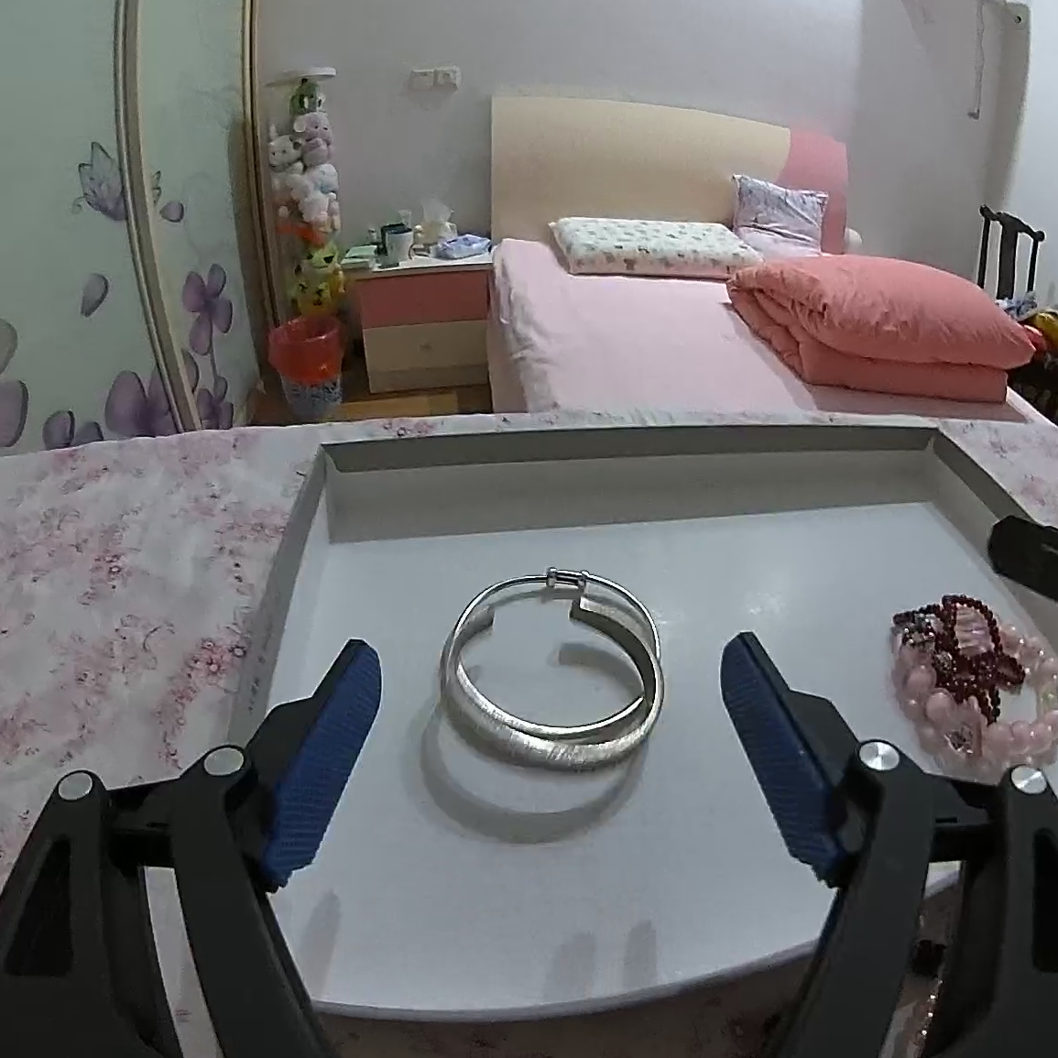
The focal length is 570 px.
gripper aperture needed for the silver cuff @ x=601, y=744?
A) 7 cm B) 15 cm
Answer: A) 7 cm
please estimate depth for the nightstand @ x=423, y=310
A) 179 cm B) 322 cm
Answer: A) 179 cm
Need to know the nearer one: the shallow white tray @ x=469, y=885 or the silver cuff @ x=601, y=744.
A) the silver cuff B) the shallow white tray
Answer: B) the shallow white tray
